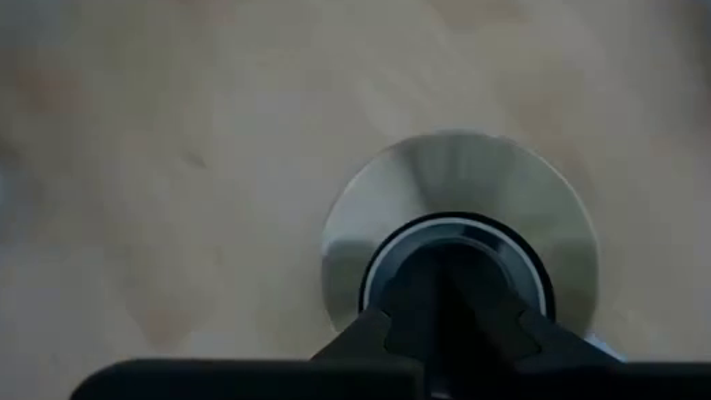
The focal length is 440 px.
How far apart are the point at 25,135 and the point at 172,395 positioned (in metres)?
0.220

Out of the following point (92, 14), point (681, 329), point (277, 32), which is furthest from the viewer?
point (92, 14)

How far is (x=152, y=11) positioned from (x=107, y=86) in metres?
0.038

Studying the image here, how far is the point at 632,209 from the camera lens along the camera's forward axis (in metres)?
0.150

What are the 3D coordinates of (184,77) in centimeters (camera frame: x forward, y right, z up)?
(19.1, -7.2, 5.2)

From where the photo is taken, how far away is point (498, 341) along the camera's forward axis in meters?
0.062

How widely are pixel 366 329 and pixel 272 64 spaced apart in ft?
0.468

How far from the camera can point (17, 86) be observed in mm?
210

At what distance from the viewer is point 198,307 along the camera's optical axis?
18.6 cm

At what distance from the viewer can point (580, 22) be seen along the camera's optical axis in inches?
6.14

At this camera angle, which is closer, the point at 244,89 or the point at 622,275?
the point at 622,275

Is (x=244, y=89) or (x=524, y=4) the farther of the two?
(x=244, y=89)

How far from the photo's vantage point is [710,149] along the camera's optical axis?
0.474ft

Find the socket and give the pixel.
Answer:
(459,246)

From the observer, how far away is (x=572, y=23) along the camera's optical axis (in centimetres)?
15.7

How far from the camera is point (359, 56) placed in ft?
0.573

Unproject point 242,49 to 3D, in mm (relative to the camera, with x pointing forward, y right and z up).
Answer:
(186, -47, 62)

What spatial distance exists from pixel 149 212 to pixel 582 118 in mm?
176
